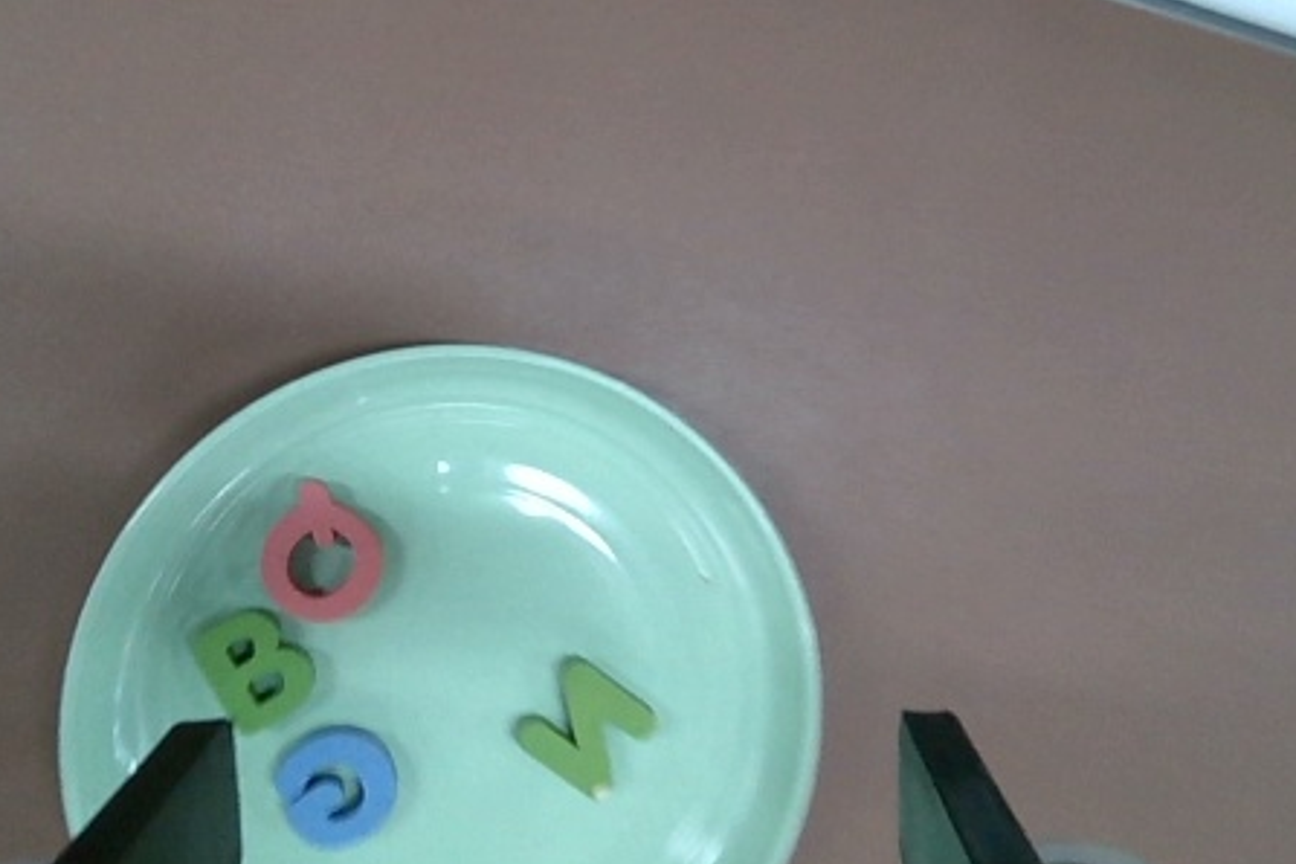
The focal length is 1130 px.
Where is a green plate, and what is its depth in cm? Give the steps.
Location: (708, 555)
Opposite edges: (65, 681), (821, 681)
Size in the image = 821 - 65 = 756 px
Actual size ~ 20.0 cm
Depth = focal length * actual size / size in the image = 1130 * 20.0 / 756 = 29.9 cm
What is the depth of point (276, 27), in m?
0.320
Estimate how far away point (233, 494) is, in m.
0.298
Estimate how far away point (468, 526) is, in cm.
31.7
